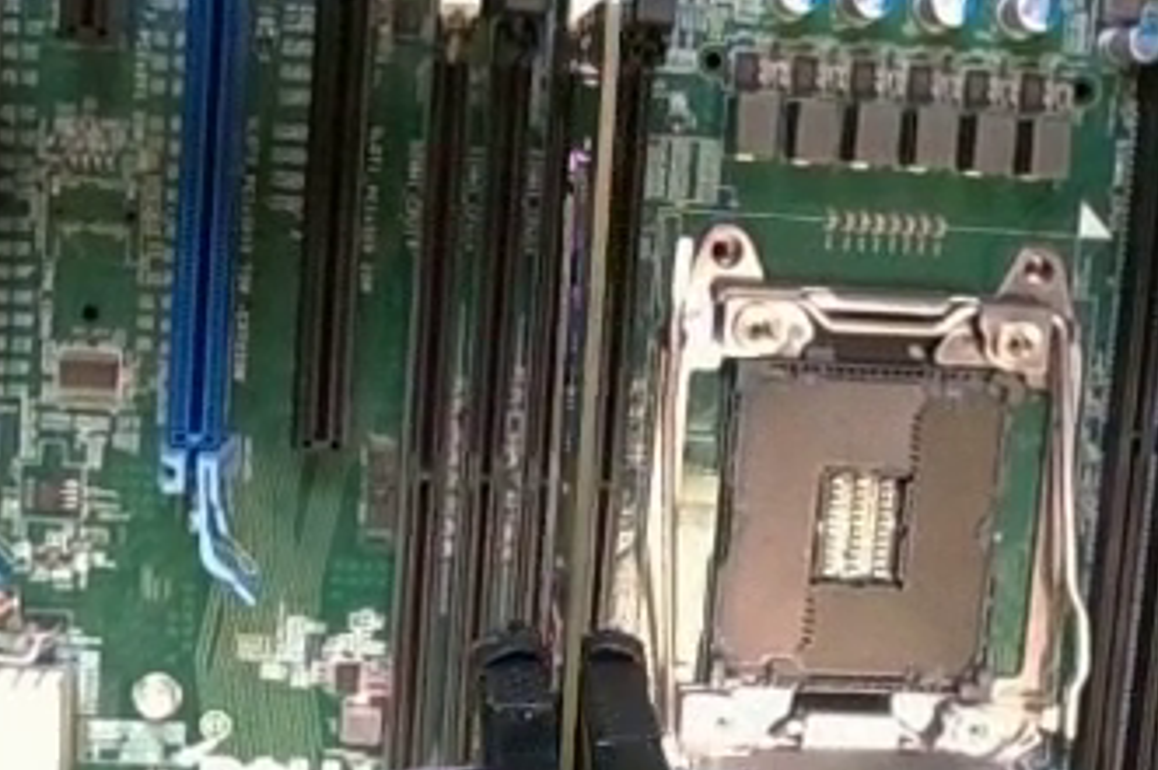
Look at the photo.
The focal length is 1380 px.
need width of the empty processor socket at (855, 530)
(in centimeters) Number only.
4.8
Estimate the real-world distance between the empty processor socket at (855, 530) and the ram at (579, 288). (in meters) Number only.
0.067
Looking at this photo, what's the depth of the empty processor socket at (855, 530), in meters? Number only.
0.243
